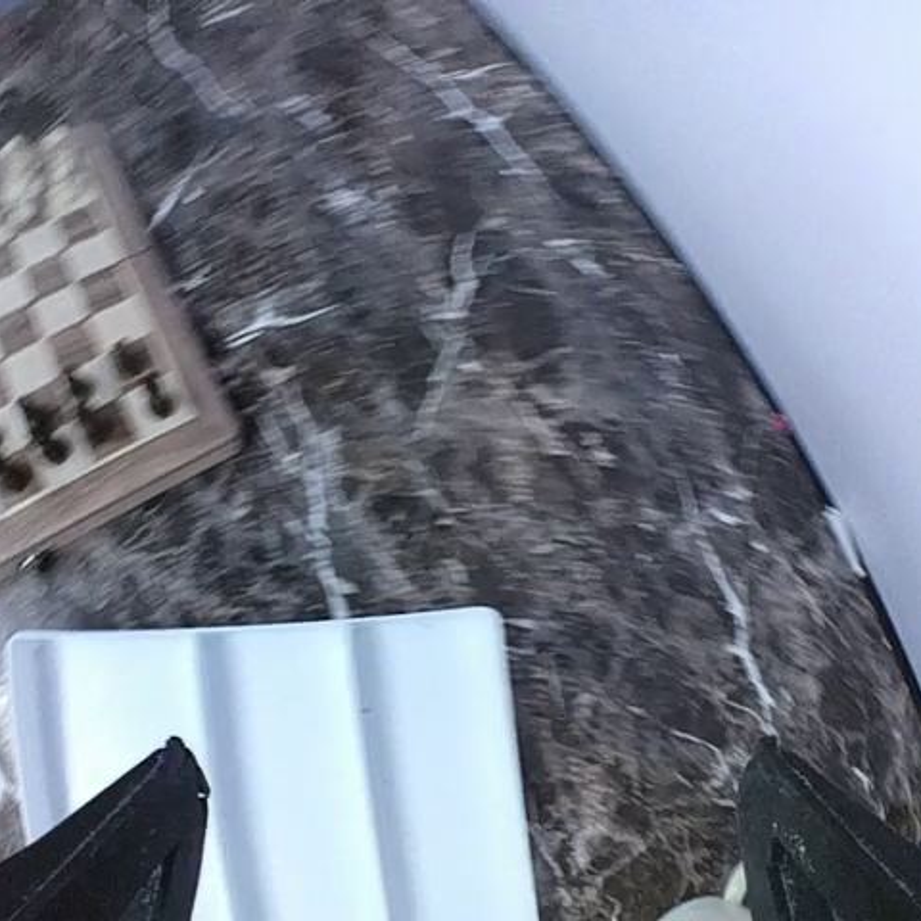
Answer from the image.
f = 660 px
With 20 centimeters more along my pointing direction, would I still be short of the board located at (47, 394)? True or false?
true
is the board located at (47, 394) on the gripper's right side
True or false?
false
